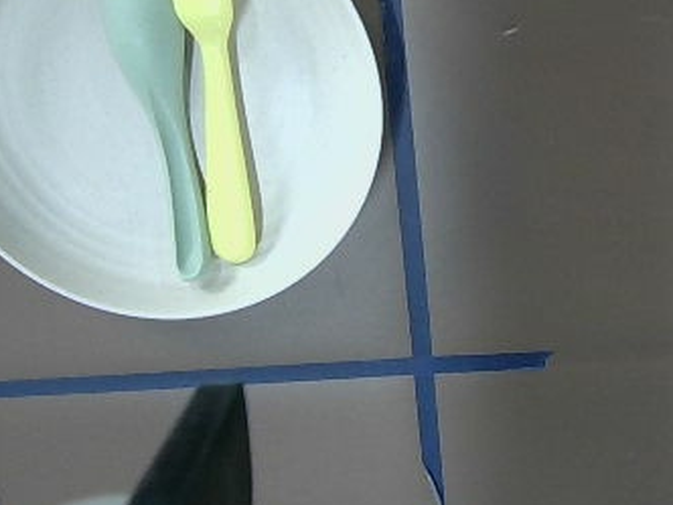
Projected onto the approach axis, the distance from the fingertips to the grey-green spoon comes to 0.25 m.
The distance separating the plate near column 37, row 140 from the fingertips is 0.34 m.
For the fingers to line up with the grey-green spoon, the hand should shift 0.15 m left.
